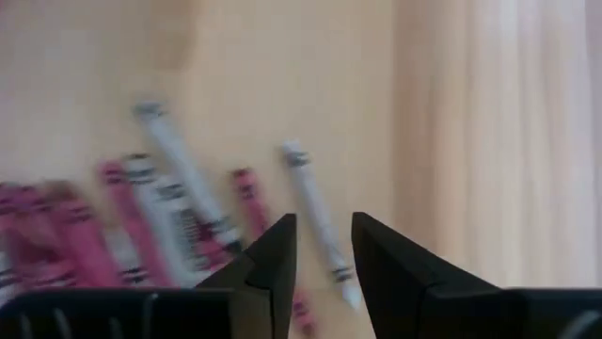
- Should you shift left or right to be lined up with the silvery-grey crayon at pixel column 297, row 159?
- Left.
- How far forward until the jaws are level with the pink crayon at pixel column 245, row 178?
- Roughly 0.041 metres.
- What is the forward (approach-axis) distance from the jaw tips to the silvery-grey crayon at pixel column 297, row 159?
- Roughly 0.052 metres.
